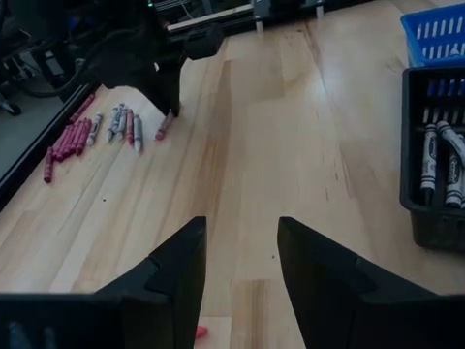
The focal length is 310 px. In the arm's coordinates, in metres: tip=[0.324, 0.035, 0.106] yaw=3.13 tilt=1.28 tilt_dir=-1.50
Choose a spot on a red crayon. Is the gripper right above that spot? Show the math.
Red crayon: pixel (48, 169)
Going straight down, the gripper lands: below the picture
Offset right in the picture ≈ -0.264 m
Offset up in the picture ≈ 0.251 m
Picture right, in the arm's axes = (cos(yaw), sin(yaw)) = (cos(3.13), sin(3.13)) = (-1.000, 0.012)
Picture up, in the arm's axes = (-sin(yaw), cos(yaw)) = (-0.012, -1.000)
Move = offset right × picture right + offset up × picture up = -0.264 × (-1.000, 0.012) + 0.251 × (-0.012, -1.000) = (0.261, -0.254) m
Goal = tip + move = (0.324, 0.035) + (0.261, -0.254) = (0.585, -0.219) m
Length of the move = √(0.261² + (-0.254)²) = 0.364 m
Lined up (within 0.02 m)? 0.364 ≥ 0.02, so no
